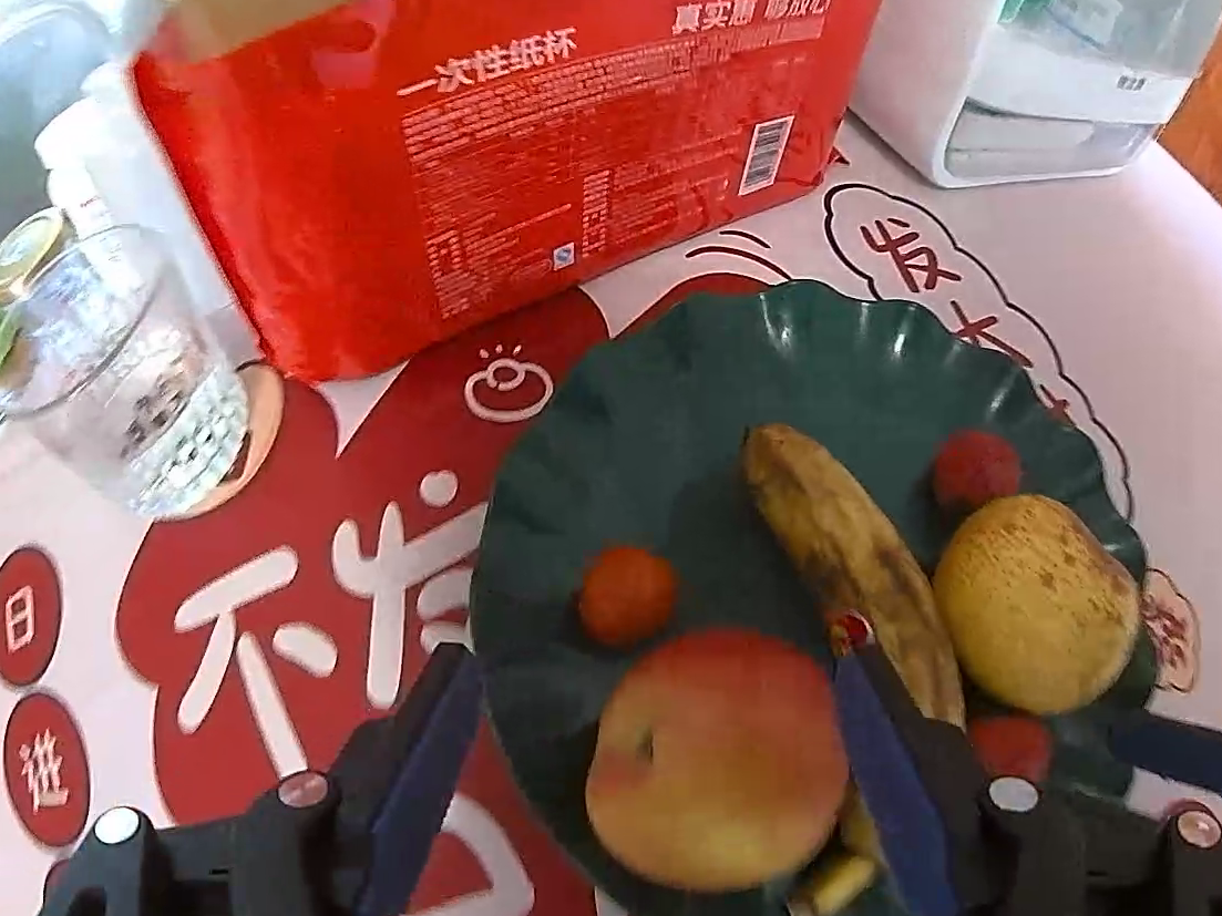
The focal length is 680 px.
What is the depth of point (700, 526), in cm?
22.5
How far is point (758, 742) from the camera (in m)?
0.142
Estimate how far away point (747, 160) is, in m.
0.265
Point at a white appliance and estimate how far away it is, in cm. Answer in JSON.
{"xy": [1050, 67], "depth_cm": 24.2}
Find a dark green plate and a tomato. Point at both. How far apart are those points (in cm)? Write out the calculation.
Dark green plate: at (632, 456), depth ≈ 22.8 cm
Tomato: at (632, 586), depth ≈ 19.6 cm
Gap in the image plane ≈ 3.9 cm
Depth gap = 22.8 - 19.6 = 3.2 cm
Straight-line distance = √(gap in the image plane² + depth gap²) = √(3.9² + 3.2²) = 5.0 cm
